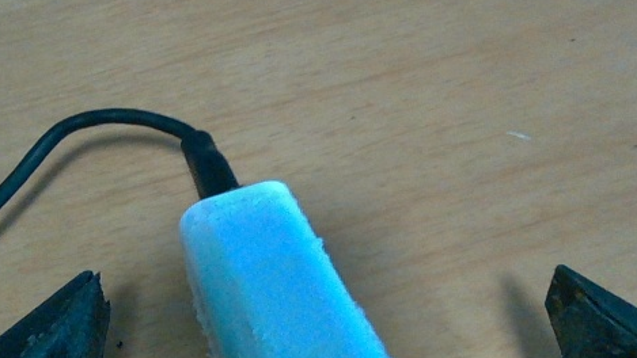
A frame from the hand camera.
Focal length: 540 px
How much space is there between your fingertips and the charger at 295,347? In centimeters, please.

~1.6 centimeters.

